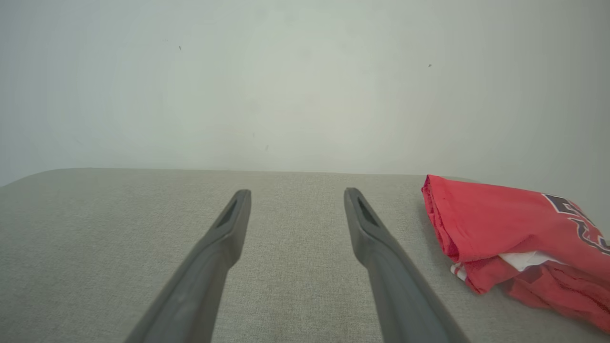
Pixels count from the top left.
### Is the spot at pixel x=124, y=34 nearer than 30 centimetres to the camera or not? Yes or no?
no

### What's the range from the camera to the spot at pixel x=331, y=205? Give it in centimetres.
About 36 centimetres.

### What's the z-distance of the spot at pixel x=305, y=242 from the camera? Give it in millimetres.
Roughly 286 millimetres.

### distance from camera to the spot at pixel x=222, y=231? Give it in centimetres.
The camera is 8 centimetres from the spot at pixel x=222, y=231.

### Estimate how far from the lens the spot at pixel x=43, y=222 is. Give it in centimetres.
Approximately 32 centimetres.

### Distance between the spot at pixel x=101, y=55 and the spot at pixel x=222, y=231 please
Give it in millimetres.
736 millimetres

